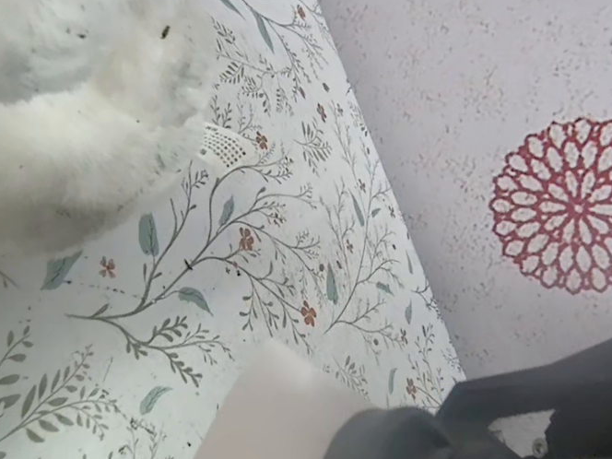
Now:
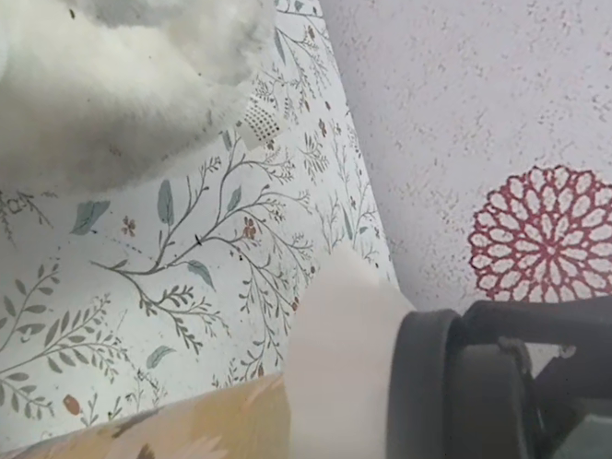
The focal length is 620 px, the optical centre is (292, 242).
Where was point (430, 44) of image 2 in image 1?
[430, 5]
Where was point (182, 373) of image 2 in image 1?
[180, 411]
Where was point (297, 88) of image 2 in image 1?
[289, 75]
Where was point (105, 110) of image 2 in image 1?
[37, 177]
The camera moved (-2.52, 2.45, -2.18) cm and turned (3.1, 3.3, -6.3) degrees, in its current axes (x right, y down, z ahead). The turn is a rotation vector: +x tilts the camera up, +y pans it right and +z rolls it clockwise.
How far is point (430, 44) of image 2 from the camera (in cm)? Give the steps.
In image 1: (430, 5)
Lens distortion: small, but non-square pixels can throw off triangulation
Depth by eye ≈ 69.7 cm
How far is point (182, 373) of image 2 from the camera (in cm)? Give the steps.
In image 1: (180, 411)
Lens distortion: small, but non-square pixels can throw off triangulation
Depth by eye ≈ 31.7 cm
